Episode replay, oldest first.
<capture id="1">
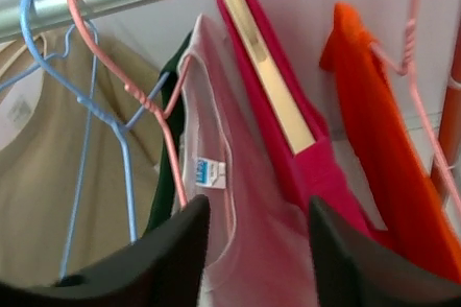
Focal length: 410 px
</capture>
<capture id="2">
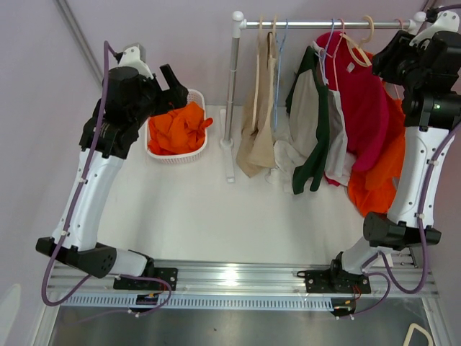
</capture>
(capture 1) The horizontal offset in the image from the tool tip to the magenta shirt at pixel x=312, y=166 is 2.7 cm to the right.
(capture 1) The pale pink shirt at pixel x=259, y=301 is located 19.4 cm from the end effector's fingertips.
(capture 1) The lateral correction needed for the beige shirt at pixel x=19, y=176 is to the left.
